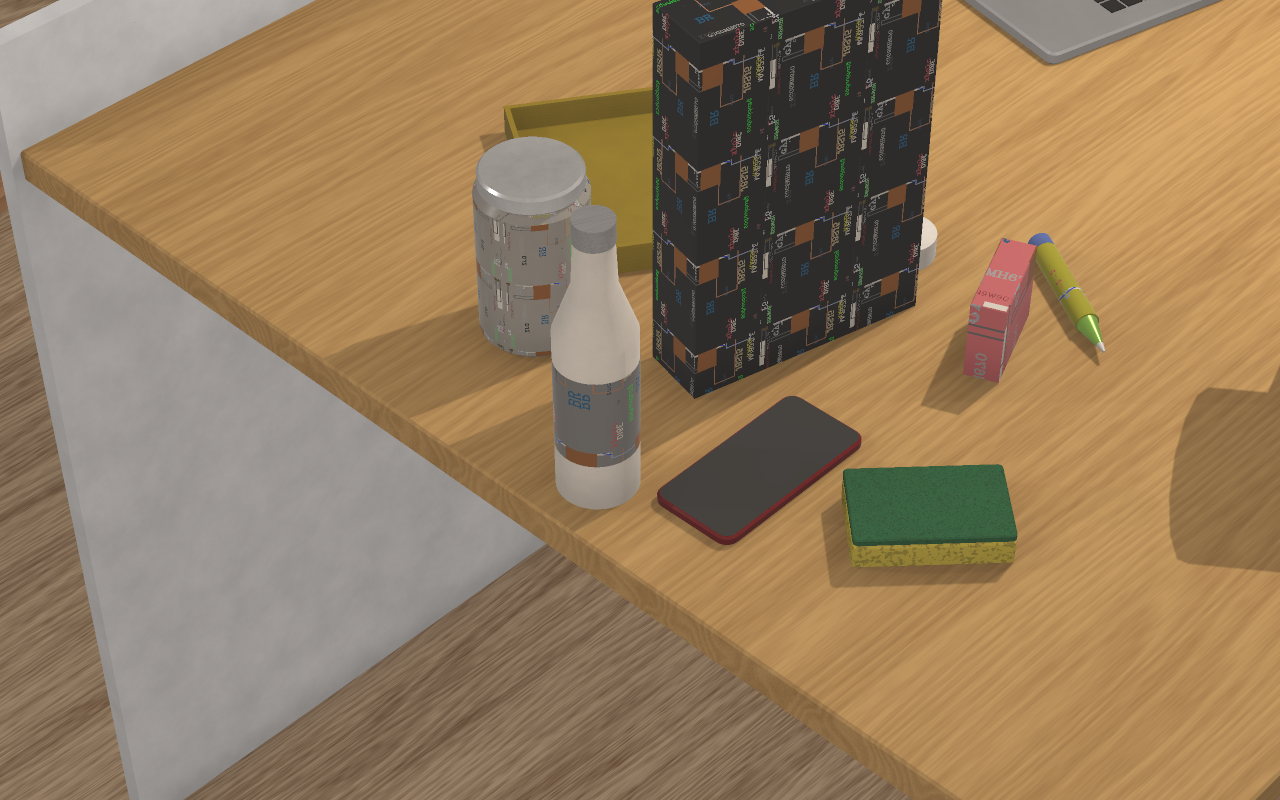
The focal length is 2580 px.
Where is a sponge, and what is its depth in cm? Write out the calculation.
Position in the image: (928, 515)
Endpoints: (844, 518), (1012, 513)
Size in pixels = sqrt((1012 - 844)**2 + (518 - 513)**2) = 168 px
Actual size ~ 11.4 cm
Depth = focal length * actual size / size in pixels = 2580 * 11.4 / 168 = 175.1 cm
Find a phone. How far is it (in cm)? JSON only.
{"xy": [758, 470], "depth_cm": 181.3}
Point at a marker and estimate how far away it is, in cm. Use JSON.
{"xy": [1067, 289], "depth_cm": 194.8}
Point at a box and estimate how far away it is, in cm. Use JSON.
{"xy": [784, 176], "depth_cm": 179.6}
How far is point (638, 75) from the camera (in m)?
2.19
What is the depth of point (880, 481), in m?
1.78
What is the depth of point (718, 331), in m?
1.85
